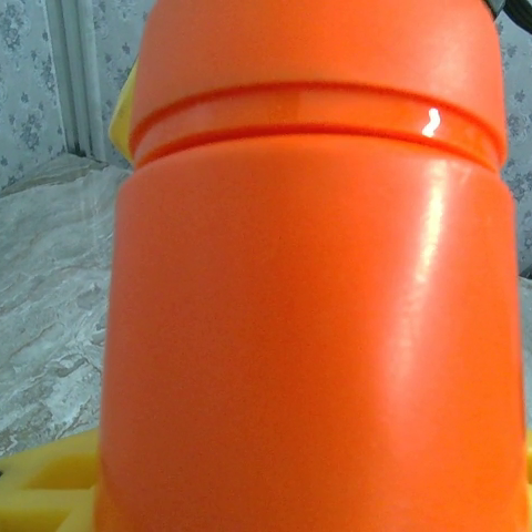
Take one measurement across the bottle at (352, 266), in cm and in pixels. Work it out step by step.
Actual size: about 5.4 cm
Endpoints: (113, 266), (515, 266)
Size in the image = 515 - 113 = 402 px
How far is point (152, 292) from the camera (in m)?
0.052
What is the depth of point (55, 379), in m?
0.350
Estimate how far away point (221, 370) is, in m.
0.047
